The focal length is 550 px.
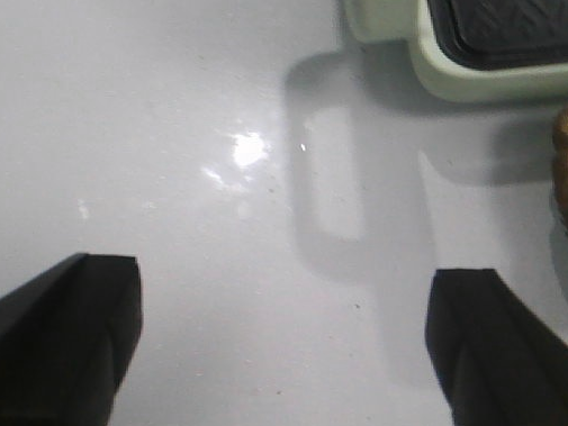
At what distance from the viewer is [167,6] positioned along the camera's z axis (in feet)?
1.317

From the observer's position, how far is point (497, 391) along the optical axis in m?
0.078

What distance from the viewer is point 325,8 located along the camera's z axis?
1.282 feet

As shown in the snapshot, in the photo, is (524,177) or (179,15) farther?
(179,15)

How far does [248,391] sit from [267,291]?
5.2cm

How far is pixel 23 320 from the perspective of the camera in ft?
0.276

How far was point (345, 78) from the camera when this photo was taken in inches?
14.36

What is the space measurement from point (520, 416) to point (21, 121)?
1.211ft

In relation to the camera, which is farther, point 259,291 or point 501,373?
point 259,291

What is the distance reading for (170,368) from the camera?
299 millimetres

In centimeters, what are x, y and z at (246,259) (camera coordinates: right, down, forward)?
(-2.1, 2.6, 31.9)

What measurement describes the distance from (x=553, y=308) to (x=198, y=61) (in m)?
0.269

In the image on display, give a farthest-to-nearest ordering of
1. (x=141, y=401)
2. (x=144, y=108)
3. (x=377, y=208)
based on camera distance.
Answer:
(x=144, y=108) > (x=377, y=208) > (x=141, y=401)

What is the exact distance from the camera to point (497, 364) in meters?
0.083

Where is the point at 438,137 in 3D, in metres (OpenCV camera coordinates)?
(0.097, -0.047, 0.342)

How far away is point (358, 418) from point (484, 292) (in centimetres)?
20.1

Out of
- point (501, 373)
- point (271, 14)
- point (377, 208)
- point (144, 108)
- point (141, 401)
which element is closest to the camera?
point (501, 373)

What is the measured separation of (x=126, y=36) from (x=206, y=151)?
11.6 cm

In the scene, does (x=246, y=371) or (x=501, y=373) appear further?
(x=246, y=371)

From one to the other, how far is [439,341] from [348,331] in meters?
0.200

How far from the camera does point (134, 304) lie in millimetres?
107

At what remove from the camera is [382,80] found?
1.187 feet

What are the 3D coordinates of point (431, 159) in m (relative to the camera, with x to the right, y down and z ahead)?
(0.091, -0.033, 0.336)
